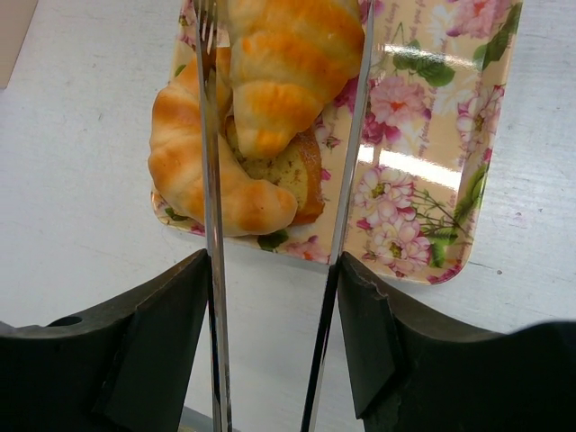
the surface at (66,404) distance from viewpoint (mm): 58
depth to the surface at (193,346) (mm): 124
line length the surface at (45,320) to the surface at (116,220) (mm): 120
